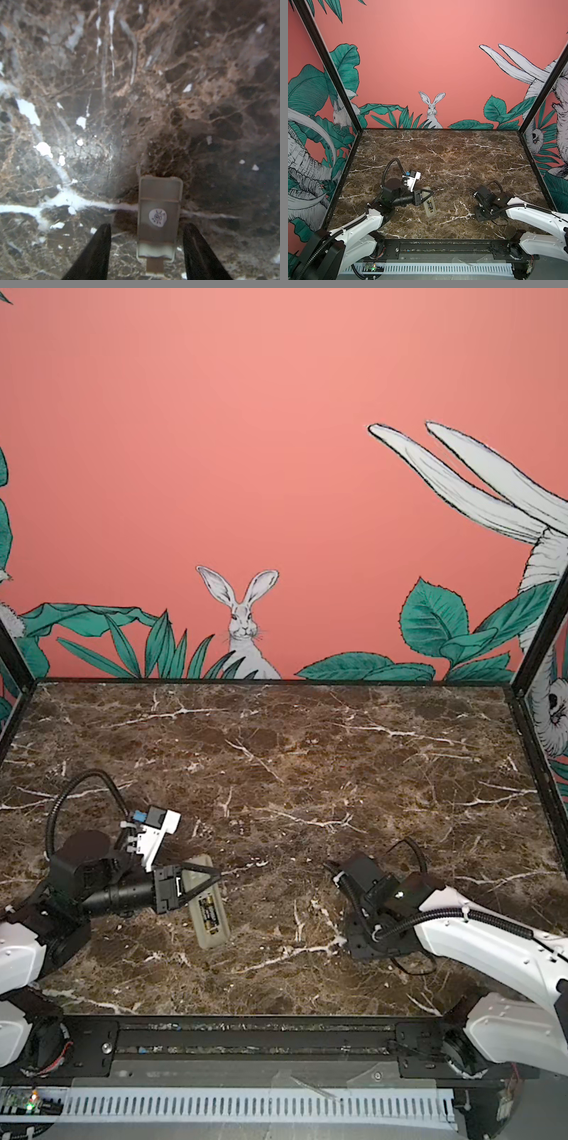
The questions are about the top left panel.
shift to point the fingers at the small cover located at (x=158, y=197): 1 cm right, 2 cm up.
